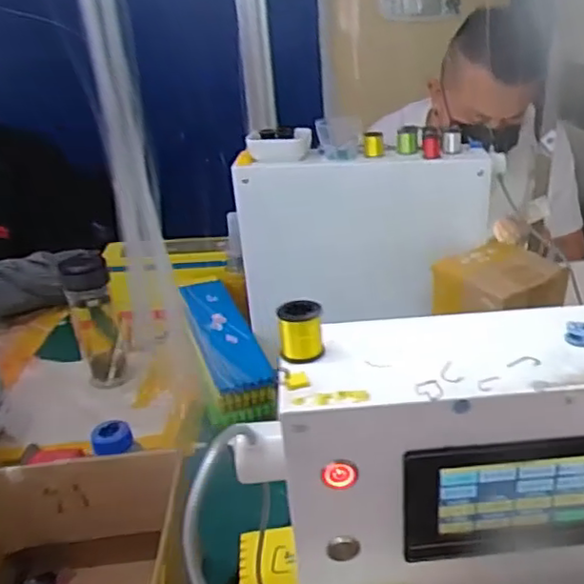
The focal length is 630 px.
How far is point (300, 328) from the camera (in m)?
0.36
